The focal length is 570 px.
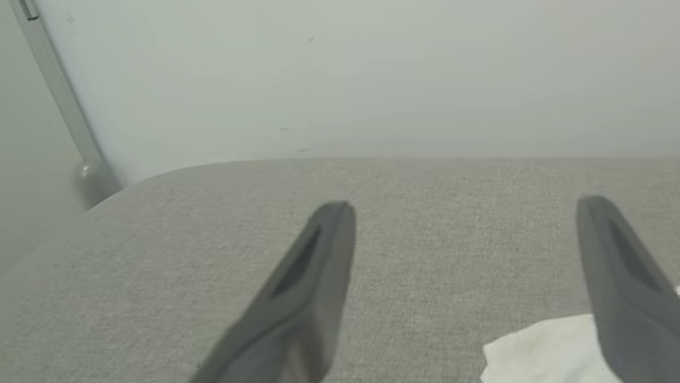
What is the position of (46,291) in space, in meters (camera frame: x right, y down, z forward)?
(-0.174, 0.061, 0.395)

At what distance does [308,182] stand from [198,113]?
1.195 feet

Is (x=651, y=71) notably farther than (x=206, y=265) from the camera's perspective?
Yes

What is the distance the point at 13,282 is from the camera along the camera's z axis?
42.0cm

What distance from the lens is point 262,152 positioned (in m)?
0.77

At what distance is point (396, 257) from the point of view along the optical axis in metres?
0.33

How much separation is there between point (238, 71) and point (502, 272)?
501mm

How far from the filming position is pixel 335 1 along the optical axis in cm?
62.2

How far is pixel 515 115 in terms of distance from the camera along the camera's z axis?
60.6cm

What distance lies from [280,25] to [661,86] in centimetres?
42.3

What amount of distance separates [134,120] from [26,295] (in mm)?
451

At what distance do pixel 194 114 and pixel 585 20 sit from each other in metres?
0.49

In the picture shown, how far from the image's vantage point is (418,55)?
0.62 m

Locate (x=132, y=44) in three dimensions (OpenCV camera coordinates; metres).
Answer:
(-0.241, -0.177, 0.750)

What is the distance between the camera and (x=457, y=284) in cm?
29.7

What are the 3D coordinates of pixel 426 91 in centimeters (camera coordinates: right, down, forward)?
(9.6, -11.4, 63.4)

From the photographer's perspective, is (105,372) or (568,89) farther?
(568,89)

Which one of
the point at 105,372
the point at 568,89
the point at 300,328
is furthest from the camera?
the point at 568,89

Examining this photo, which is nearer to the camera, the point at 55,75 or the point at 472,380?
the point at 472,380

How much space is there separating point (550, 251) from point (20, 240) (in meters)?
0.66

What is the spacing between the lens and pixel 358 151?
2.325 ft

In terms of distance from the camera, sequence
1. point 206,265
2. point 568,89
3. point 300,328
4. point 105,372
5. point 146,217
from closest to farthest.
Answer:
point 300,328
point 105,372
point 206,265
point 146,217
point 568,89

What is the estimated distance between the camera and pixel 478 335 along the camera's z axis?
0.860ft
